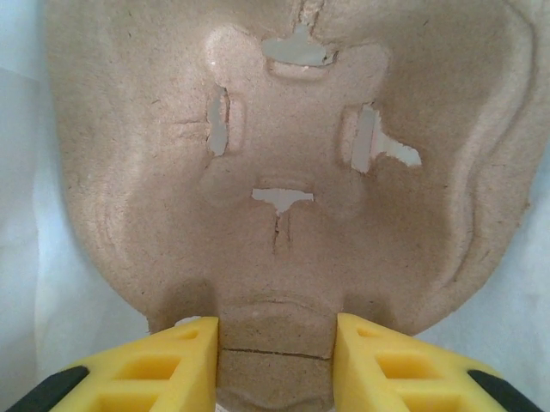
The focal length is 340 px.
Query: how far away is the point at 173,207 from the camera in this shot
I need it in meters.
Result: It's roughly 0.089 m from the lens.
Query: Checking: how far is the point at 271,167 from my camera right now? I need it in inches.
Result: It's roughly 3.7 in from the lens.
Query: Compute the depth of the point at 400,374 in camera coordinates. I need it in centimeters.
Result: The point at 400,374 sits about 7.2 cm away.
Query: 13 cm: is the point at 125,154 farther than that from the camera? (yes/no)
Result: no
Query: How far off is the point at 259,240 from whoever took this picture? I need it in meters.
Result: Maybe 0.090 m.
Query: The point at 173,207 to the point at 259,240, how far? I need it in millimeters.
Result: Estimated: 24 mm.
